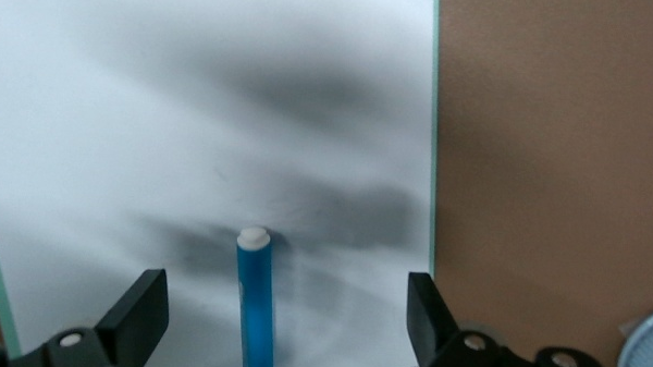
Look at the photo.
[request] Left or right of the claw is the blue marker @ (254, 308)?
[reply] Confirmed: left.
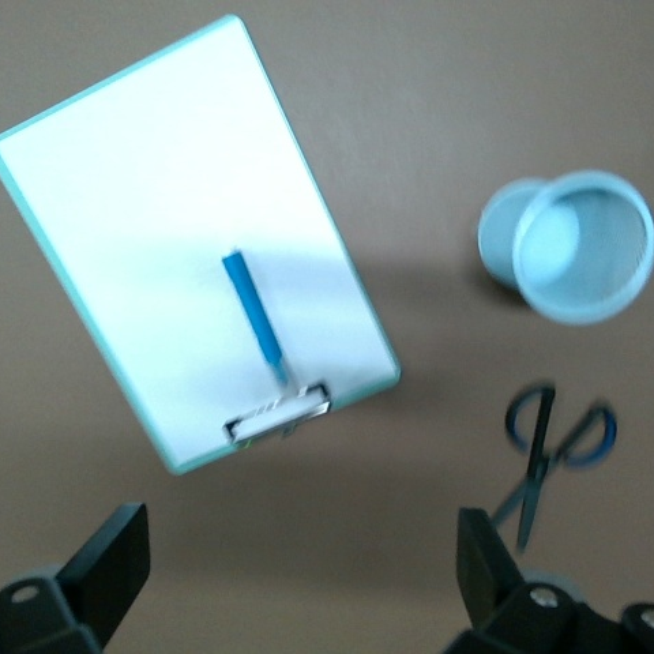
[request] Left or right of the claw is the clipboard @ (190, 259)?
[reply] Confirmed: left.
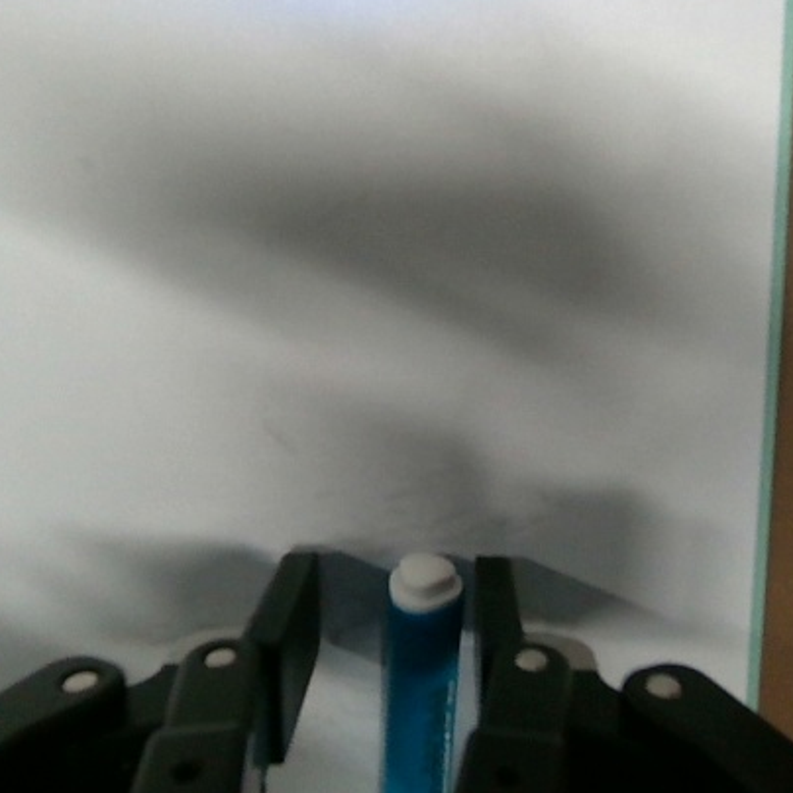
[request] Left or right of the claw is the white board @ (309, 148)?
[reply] Confirmed: left.
